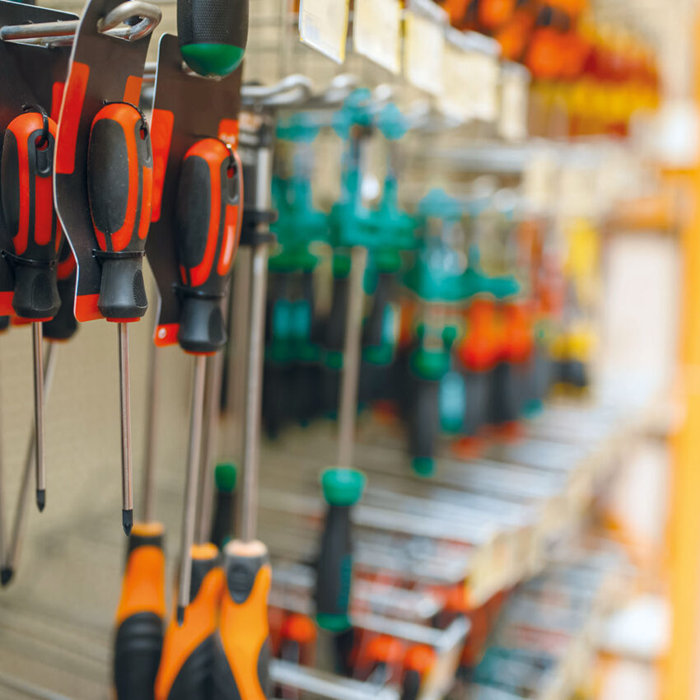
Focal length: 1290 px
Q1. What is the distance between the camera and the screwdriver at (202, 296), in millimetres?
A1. ~585 mm

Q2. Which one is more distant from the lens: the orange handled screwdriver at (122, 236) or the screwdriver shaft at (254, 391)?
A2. the screwdriver shaft

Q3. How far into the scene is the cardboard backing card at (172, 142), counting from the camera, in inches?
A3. ~22.7 in

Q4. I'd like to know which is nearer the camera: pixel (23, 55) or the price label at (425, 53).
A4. pixel (23, 55)

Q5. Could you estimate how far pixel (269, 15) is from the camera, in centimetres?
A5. ~73.9 cm

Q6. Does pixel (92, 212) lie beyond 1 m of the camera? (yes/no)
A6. no

